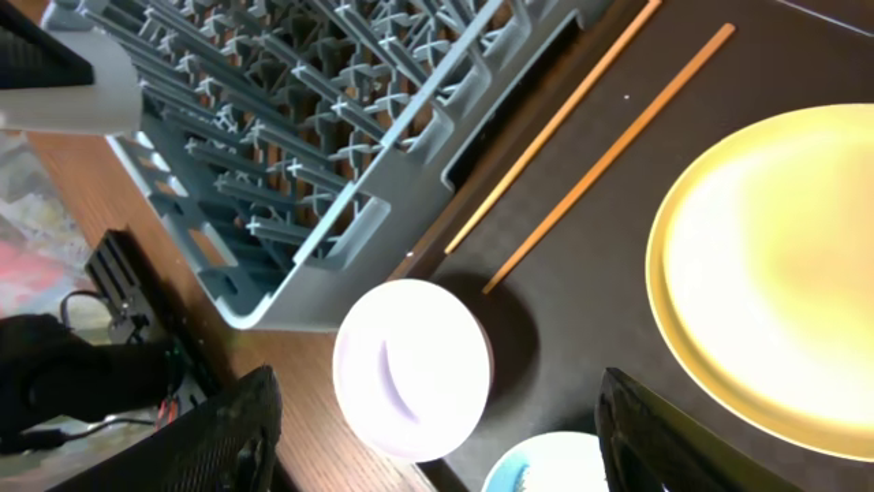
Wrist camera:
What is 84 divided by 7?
12
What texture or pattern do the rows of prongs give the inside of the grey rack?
A spiky, grid-like pattern
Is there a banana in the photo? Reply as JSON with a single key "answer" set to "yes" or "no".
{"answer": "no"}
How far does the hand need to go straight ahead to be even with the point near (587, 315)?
Approx. 7.0 in.
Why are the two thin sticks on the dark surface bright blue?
They aren't blue; they're orange-brown.
